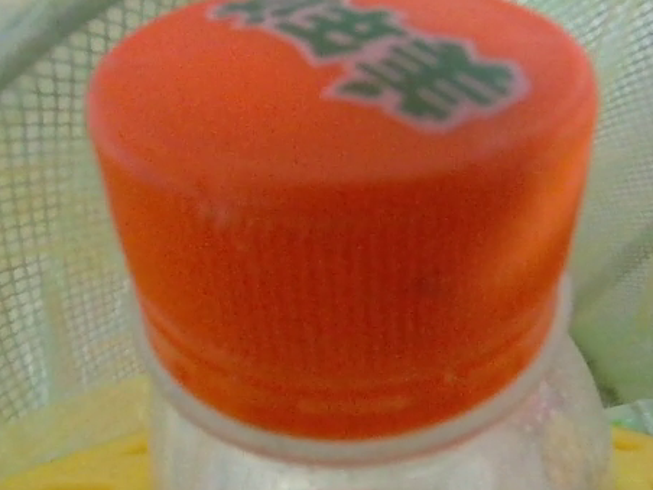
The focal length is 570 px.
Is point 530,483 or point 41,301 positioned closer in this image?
point 530,483

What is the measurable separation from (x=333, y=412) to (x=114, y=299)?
11.1cm

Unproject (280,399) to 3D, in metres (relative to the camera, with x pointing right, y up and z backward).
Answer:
(-0.005, -0.018, -0.068)

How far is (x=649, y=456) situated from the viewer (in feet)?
0.23

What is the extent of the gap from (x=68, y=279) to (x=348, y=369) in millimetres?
100

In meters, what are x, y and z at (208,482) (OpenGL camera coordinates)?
(-0.013, -0.027, -0.066)

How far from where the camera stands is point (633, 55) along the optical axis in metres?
0.15

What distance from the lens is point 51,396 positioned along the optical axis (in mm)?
144

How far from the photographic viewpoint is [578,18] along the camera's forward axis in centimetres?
14.5

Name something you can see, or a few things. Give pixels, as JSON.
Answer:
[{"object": "orange-capped bottle", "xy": [351, 217]}]

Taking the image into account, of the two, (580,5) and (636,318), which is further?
(636,318)

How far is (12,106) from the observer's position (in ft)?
0.37

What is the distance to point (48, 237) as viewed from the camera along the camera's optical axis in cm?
13.2

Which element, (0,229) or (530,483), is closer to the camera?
(530,483)

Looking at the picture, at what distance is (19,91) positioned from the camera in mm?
112

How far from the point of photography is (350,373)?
6.7 cm

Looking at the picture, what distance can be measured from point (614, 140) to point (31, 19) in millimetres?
166

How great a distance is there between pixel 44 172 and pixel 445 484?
105mm
